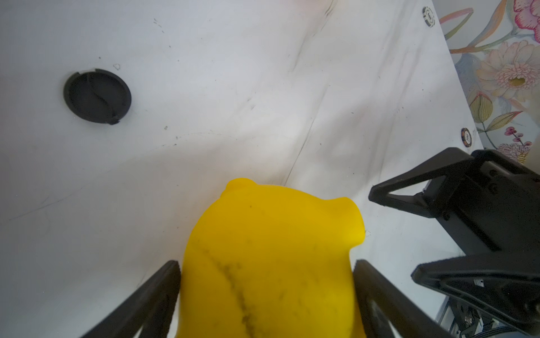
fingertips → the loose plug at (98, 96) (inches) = 6.0
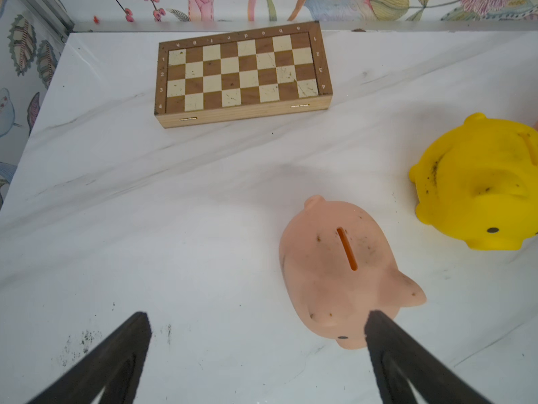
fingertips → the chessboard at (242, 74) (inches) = 11.8
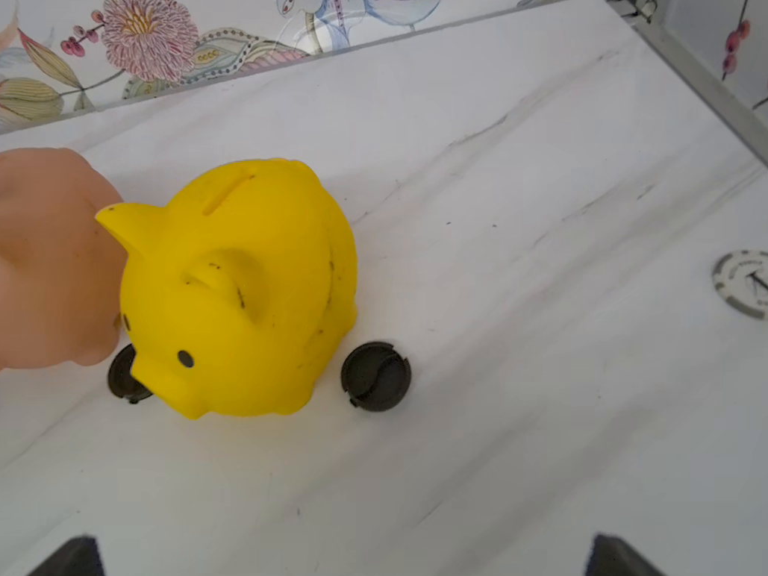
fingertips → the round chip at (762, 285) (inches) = 10.9
